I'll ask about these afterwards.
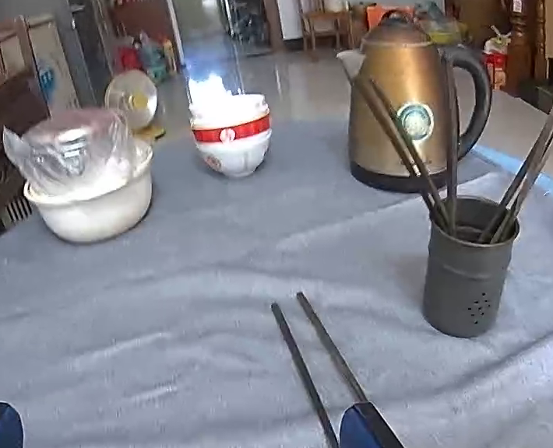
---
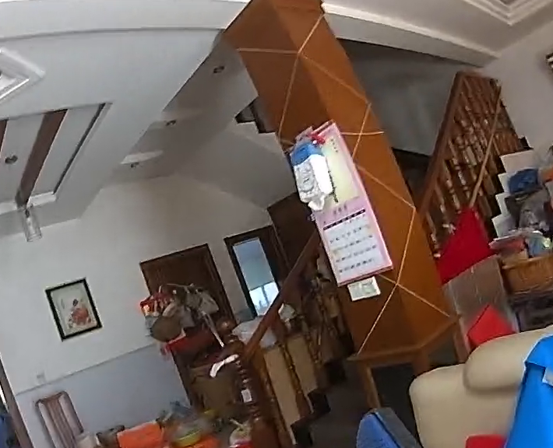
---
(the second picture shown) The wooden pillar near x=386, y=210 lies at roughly 2168 mm from the camera.
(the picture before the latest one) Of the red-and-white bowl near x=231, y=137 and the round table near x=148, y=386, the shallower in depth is the round table.
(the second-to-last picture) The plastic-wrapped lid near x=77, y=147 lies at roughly 526 mm from the camera.
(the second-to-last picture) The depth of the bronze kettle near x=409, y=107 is 575 mm.
